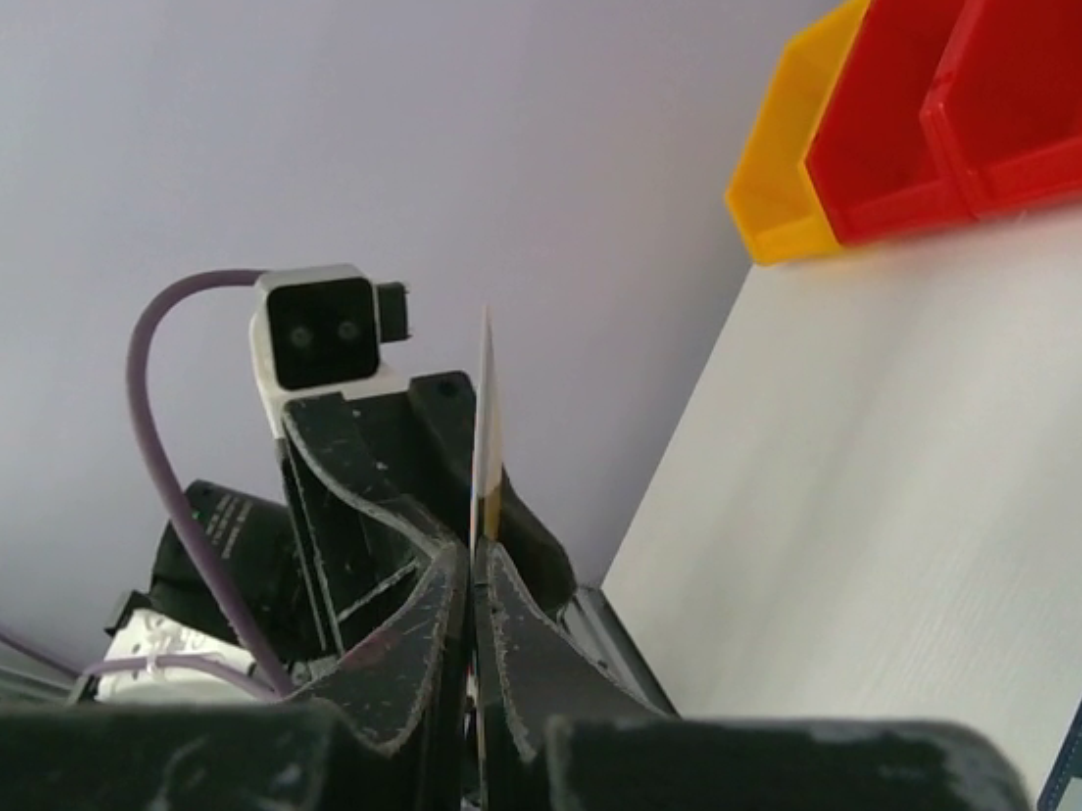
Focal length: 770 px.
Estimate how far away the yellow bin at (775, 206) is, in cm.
62.6
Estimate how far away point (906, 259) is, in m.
0.513
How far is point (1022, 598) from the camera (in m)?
0.344
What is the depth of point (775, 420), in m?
0.597
